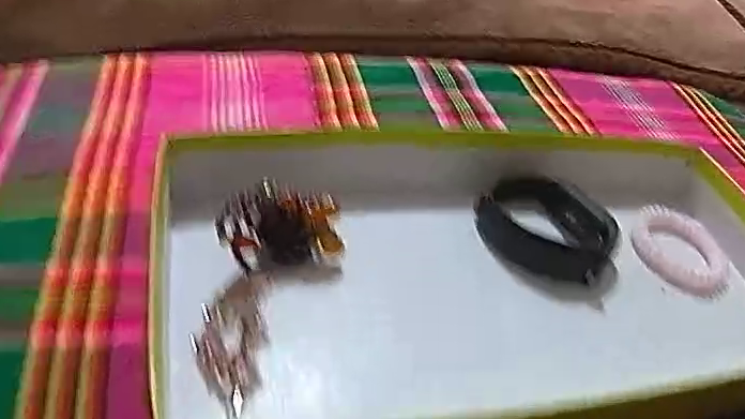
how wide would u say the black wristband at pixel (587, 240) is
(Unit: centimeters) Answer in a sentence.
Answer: The span of the black wristband at pixel (587, 240) from edge to edge is 6.2 cm.
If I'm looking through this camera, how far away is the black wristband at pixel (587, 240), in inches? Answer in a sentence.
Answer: The distance between the lens and the black wristband at pixel (587, 240) is 11.3 in.
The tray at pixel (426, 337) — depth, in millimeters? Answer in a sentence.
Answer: The tray at pixel (426, 337) sits 241 mm from the camera.
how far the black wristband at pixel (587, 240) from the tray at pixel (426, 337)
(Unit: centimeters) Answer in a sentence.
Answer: The real-world distance between the black wristband at pixel (587, 240) and the tray at pixel (426, 337) is approximately 10.0 cm.
